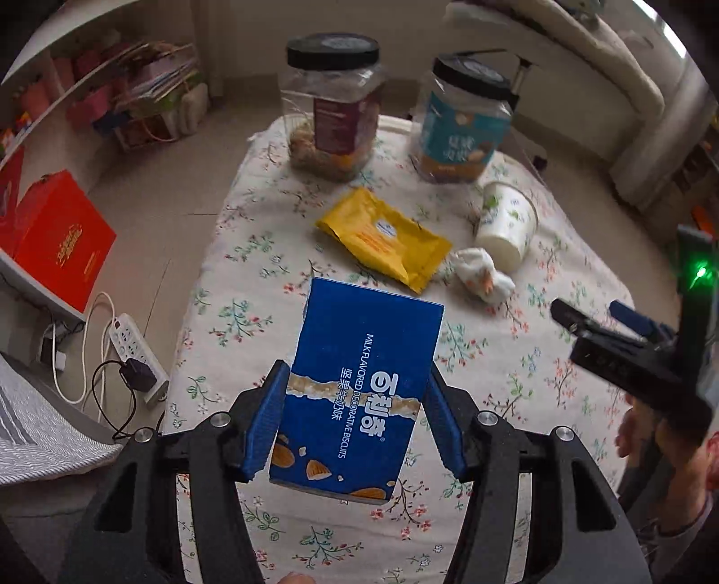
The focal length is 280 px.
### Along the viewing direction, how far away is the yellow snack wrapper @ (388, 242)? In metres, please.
Depth: 0.267 metres.

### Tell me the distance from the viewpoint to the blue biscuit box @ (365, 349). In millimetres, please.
Close to 105 millimetres.

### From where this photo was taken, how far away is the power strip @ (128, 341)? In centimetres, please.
Depth: 43.3 centimetres.

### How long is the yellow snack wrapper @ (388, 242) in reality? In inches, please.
I make the yellow snack wrapper @ (388, 242) about 4.6 inches.

